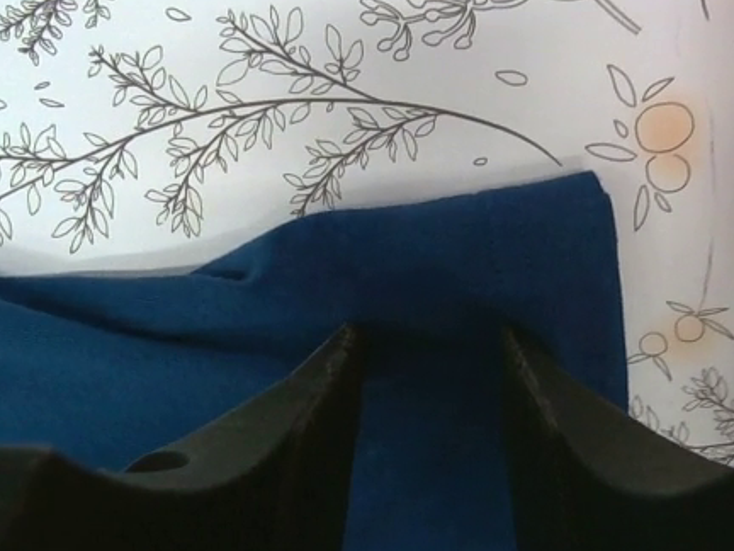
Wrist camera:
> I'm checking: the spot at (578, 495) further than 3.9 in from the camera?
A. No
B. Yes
A
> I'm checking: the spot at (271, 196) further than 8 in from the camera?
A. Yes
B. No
B
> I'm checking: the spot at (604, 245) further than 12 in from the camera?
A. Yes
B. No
B
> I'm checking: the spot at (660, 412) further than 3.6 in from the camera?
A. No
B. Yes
B
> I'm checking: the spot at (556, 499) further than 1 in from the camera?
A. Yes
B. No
A
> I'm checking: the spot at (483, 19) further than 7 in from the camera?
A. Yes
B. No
B
